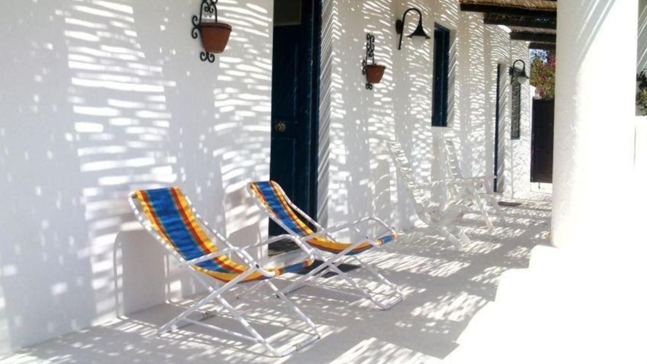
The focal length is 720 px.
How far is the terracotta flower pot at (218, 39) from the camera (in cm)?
446.1
